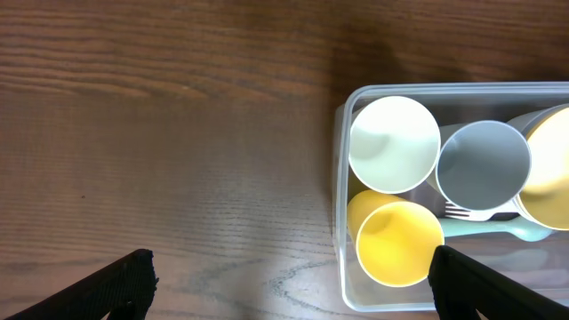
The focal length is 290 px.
From the tips of the fingers, how far forward along the approach axis is the container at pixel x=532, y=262? (Unit: centimeters) Just the number.
=> 19.0
Is the container to the gripper's left or to its right?
=> right
